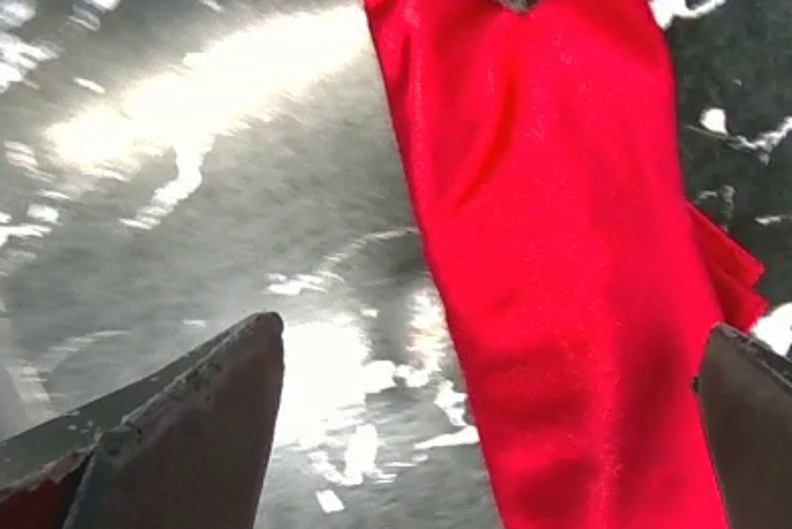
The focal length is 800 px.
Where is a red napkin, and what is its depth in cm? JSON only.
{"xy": [584, 280], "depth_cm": 16.9}
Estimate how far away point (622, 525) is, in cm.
17.1
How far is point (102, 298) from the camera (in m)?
0.21
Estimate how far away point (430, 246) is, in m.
0.18
